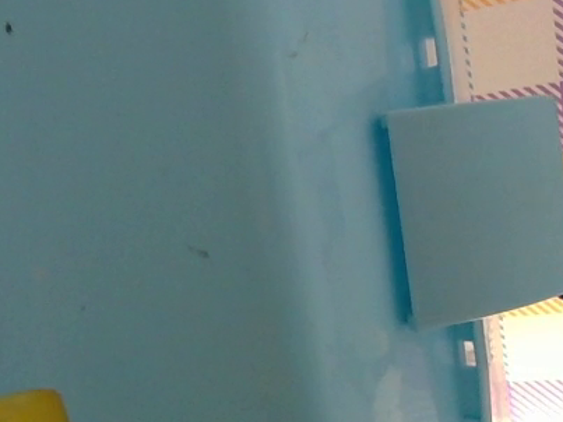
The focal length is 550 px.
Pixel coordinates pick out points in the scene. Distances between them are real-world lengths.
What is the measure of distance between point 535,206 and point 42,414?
11.8cm

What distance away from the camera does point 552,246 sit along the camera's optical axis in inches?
5.41

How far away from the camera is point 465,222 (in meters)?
0.136

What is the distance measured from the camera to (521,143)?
0.443 ft

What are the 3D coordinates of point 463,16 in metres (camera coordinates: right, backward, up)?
(0.189, -0.555, 0.204)

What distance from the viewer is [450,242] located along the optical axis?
137 mm

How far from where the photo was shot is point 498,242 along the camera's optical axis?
137 millimetres

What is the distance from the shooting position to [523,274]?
0.137 meters

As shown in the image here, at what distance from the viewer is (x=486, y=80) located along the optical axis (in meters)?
0.564

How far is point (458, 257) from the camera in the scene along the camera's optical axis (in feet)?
0.450

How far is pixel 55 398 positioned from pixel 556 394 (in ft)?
2.226

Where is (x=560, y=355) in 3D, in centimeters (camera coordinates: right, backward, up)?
(33.0, -61.6, -17.1)

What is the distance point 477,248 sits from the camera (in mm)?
137

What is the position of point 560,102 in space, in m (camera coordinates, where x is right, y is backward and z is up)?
(0.292, -0.545, 0.113)
